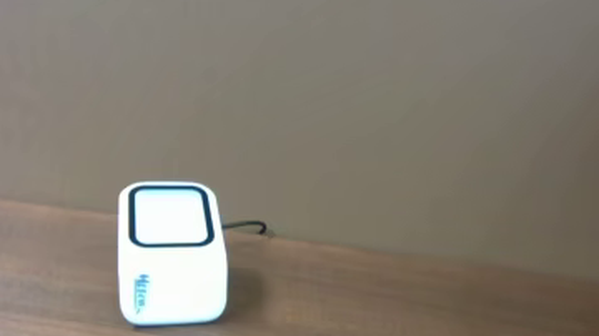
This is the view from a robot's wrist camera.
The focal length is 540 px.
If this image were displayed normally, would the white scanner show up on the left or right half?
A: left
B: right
A
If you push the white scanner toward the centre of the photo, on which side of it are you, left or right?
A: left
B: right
A
